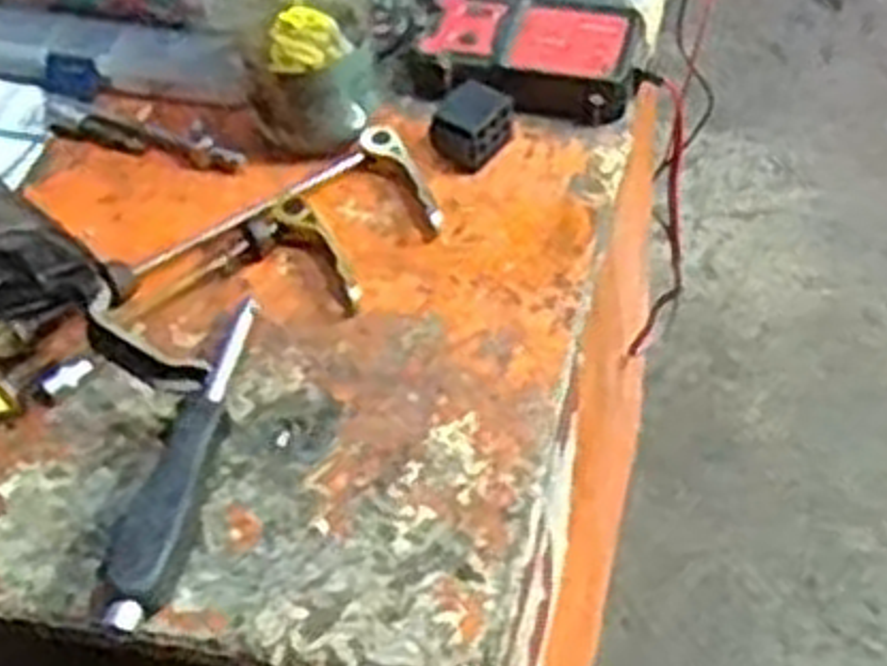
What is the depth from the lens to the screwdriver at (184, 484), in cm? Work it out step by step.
Edges: (255, 304), (108, 632)
Physical size parallel to the image plane ≈ 13.8 cm
Size in pixels = √((255 - 108)² + (632 - 304)²) = 359 px
Focal length ≈ 1420 px
Distance = focal length × physical size / size in pixels = 1420 × 13.8 / 359 = 54.6 cm
